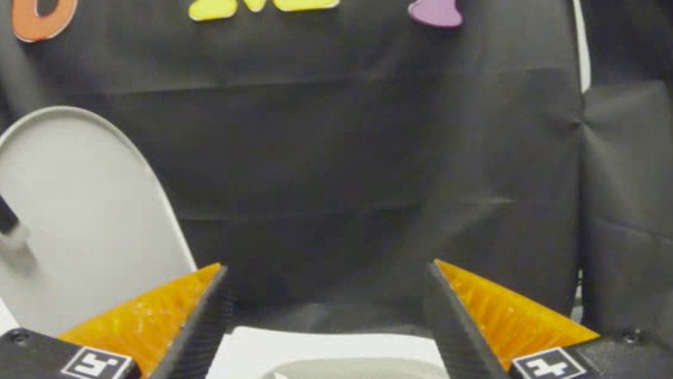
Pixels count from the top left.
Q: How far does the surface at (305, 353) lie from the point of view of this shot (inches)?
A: 21.7 inches
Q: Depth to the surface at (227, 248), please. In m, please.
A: 1.072 metres
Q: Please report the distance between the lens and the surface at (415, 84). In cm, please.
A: 91.2 centimetres
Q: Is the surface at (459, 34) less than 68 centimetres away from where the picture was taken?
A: Nope
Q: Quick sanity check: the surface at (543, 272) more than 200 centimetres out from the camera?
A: Nope
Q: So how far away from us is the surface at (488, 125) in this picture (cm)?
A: 93.7 centimetres
